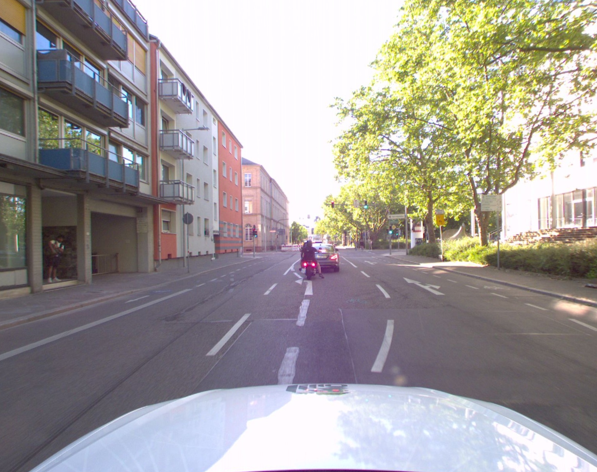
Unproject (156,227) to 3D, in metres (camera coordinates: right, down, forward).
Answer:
(-7.53, -0.41, 20.26)

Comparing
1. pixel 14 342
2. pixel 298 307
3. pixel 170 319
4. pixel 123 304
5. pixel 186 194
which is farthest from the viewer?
pixel 186 194

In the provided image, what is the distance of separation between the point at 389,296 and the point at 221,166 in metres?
26.8

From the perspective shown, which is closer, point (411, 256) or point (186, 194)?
point (186, 194)

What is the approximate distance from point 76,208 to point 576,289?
17.0 metres

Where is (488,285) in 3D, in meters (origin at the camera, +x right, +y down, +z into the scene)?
(6.50, 1.69, 12.52)

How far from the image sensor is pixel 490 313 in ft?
25.1

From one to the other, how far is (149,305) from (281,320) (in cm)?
475

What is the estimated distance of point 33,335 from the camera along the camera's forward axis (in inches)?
278

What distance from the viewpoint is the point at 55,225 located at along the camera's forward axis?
14444mm

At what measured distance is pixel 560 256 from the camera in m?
13.4

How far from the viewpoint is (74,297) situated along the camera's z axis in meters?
11.4

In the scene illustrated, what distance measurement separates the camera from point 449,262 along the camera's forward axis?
23.3m

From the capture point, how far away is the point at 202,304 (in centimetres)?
1004

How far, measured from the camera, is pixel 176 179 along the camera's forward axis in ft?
76.4

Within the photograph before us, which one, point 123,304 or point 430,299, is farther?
point 123,304

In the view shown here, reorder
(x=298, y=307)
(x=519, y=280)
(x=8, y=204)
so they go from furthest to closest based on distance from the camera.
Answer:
(x=519, y=280) > (x=8, y=204) > (x=298, y=307)

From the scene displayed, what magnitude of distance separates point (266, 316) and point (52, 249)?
9.49 meters

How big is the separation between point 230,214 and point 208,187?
7.14 metres

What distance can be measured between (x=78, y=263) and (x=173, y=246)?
27.0 feet

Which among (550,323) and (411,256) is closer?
(550,323)

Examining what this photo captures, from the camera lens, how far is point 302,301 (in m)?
9.62

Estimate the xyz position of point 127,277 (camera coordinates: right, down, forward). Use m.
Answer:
(-7.75, 1.88, 17.35)
